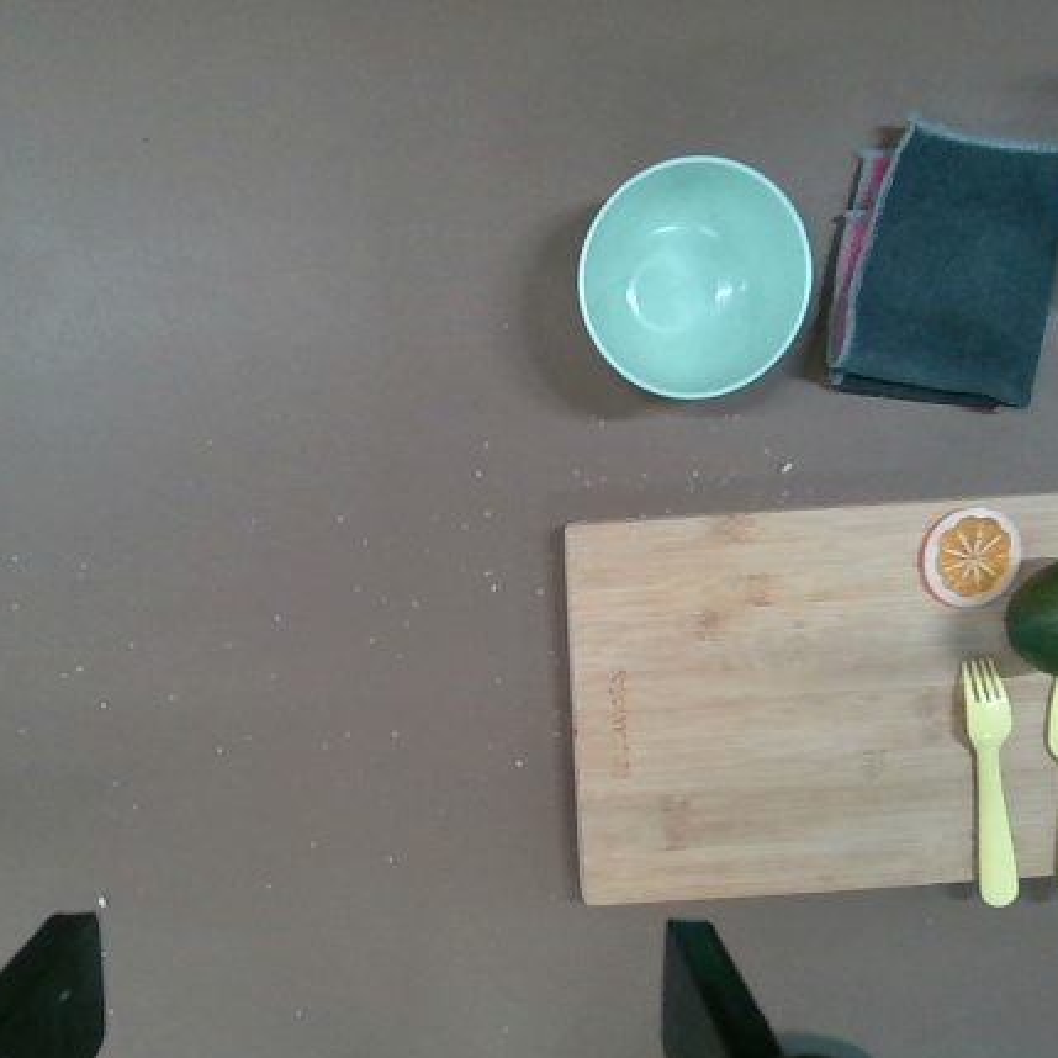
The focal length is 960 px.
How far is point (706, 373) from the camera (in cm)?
51.4
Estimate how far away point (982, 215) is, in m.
0.517
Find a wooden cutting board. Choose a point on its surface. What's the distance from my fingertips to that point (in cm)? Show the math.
Where the fingertips would meet: pixel (392, 943), depth: about 16.4 cm
Wooden cutting board: pixel (763, 659), depth: about 56.4 cm
Forward = object depth - fingertip depth = 56.4 - 16.4 = 40.0 cm
Right of the fingertips: about 19.3 cm
Down from the fingertips: about -2.2 cm
Total distance = sqrt(forward^2 + right^2 + down^2) = sqrt(40.0^2 + 19.3^2 + (-2.2)^2) = 44.5 cm
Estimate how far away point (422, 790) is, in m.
0.596
